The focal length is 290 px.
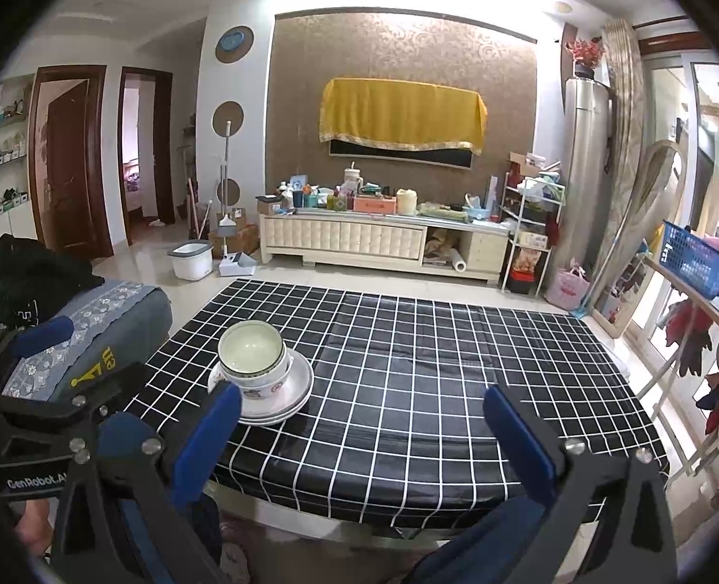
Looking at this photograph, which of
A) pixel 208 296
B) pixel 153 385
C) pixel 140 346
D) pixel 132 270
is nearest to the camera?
pixel 153 385

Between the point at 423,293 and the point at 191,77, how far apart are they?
3642 mm

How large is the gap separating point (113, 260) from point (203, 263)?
4.598 feet

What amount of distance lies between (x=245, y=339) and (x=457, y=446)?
38.7cm

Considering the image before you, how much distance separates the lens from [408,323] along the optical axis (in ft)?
2.355

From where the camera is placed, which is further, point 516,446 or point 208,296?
point 208,296

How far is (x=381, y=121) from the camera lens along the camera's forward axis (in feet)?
5.993

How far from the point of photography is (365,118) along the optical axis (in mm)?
1825

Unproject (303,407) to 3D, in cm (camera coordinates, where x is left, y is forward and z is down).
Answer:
(9.6, 46.4, 19.9)

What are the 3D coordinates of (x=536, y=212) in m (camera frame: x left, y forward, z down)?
(-1.214, 1.669, -0.556)

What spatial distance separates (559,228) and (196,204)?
285.8cm

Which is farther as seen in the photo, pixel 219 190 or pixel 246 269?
pixel 219 190

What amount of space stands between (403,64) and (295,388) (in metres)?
2.258

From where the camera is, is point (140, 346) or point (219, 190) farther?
point (219, 190)

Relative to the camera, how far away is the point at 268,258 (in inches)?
83.24

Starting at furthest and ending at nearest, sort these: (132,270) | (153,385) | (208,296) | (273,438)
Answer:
(132,270)
(208,296)
(153,385)
(273,438)

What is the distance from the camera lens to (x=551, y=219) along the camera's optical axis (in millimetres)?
1668

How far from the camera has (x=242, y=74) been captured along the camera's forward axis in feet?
5.734

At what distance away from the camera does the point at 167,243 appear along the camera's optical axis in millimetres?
2501

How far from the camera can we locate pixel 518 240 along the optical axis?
69.77 inches

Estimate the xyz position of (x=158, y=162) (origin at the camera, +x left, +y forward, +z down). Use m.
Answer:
(2.621, 2.823, -1.700)

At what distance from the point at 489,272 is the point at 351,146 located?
1.373m

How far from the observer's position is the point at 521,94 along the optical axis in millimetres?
1607
